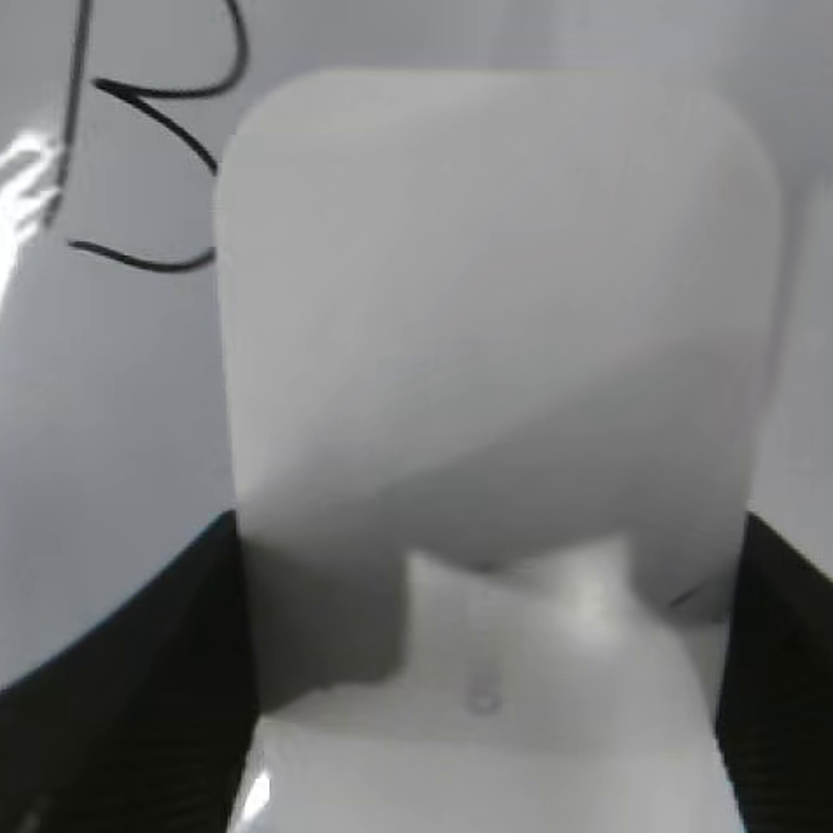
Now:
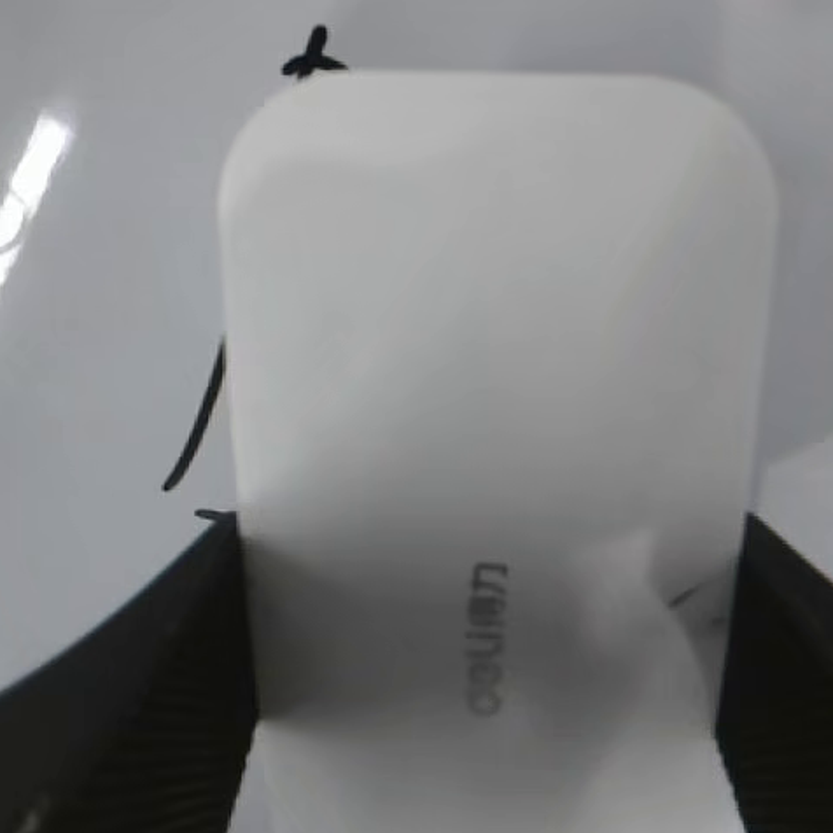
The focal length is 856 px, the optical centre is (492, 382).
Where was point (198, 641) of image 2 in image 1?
on the gripper
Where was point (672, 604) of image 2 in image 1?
moved
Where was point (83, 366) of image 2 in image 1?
out of view
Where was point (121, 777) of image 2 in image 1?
on the gripper
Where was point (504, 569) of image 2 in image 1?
moved
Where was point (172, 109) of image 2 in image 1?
out of view
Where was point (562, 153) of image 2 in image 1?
out of view
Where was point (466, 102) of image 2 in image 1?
out of view
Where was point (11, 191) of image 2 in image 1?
out of view
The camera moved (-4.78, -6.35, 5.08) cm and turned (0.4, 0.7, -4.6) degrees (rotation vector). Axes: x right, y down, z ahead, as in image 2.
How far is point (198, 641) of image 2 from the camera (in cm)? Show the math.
Same point in image 1: it moves with the camera, so can't triangulate
Estimated depth ≈ 8.8 cm
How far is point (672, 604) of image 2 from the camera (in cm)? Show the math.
Same point in image 1: it moved, so can't triangulate
Estimated depth ≈ 10.6 cm
